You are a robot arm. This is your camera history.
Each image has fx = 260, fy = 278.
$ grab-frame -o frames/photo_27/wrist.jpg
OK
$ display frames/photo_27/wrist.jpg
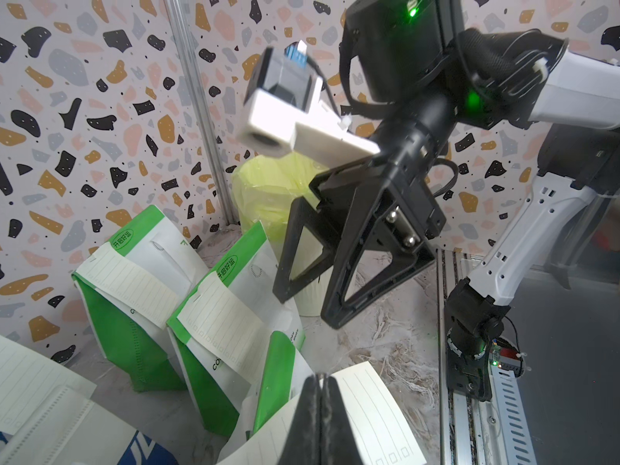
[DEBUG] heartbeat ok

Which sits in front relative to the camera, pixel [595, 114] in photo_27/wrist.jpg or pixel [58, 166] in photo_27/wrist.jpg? pixel [595, 114] in photo_27/wrist.jpg
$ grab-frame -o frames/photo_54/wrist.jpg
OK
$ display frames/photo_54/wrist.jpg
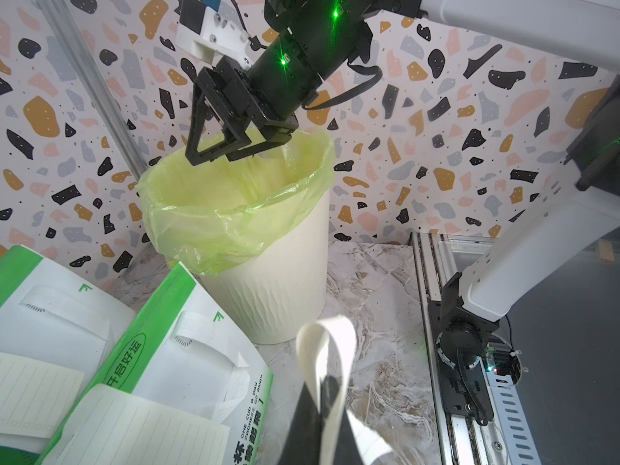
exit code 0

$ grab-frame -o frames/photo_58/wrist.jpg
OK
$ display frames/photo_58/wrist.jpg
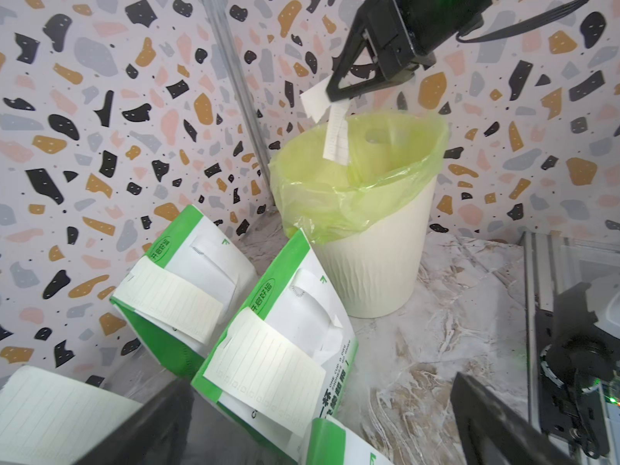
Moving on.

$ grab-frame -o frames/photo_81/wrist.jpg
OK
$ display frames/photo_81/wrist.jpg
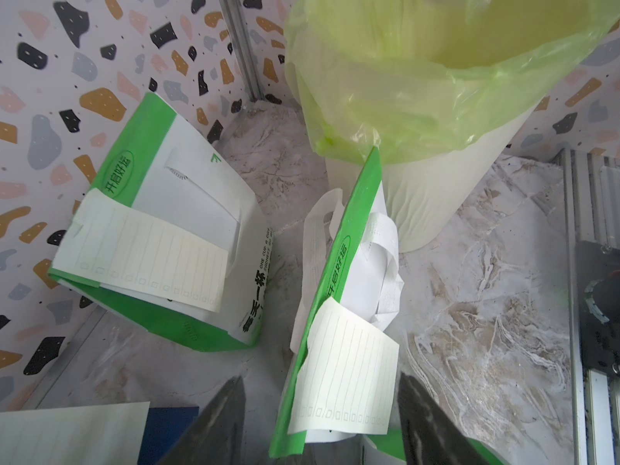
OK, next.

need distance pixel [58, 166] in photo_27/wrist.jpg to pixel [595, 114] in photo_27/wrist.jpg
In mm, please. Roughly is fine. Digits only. 824
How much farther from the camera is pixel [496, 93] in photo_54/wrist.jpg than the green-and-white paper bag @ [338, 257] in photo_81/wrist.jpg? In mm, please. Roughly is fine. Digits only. 313
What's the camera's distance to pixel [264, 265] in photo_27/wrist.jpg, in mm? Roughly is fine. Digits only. 401
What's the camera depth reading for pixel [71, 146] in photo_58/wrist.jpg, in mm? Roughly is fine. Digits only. 474
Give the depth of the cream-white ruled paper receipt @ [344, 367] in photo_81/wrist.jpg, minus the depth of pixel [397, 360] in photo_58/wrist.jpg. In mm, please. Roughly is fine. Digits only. -285
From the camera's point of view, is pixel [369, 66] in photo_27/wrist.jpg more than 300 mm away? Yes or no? no
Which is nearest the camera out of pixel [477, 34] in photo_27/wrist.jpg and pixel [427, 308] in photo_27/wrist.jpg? pixel [477, 34] in photo_27/wrist.jpg
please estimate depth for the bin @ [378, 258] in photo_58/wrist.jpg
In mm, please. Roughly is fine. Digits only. 404
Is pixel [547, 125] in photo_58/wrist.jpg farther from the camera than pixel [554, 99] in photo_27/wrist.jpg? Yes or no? yes
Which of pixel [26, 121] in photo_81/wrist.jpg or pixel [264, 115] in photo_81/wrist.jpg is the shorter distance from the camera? pixel [26, 121] in photo_81/wrist.jpg
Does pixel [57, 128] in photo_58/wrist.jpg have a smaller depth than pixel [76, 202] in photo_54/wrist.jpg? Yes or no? yes
